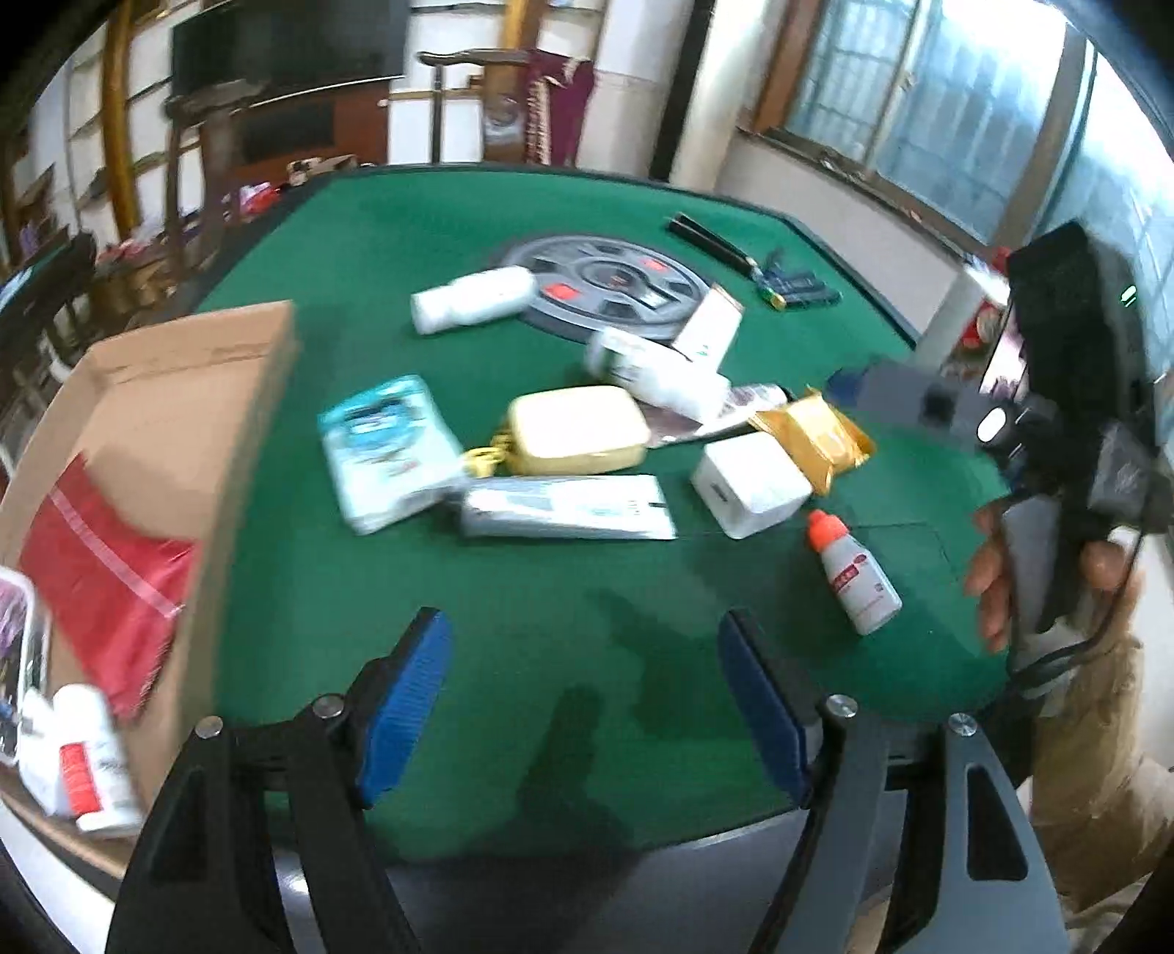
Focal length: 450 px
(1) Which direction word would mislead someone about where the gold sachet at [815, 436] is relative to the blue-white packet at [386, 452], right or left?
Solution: left
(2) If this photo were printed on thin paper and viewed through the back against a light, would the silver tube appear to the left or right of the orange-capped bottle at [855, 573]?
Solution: right
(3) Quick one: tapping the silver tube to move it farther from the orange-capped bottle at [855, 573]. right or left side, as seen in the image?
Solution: right
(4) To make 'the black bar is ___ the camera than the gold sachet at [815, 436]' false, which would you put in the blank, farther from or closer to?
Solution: closer to
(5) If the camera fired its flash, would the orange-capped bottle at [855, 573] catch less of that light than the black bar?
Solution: no
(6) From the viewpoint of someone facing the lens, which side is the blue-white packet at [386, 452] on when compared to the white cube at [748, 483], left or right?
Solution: right
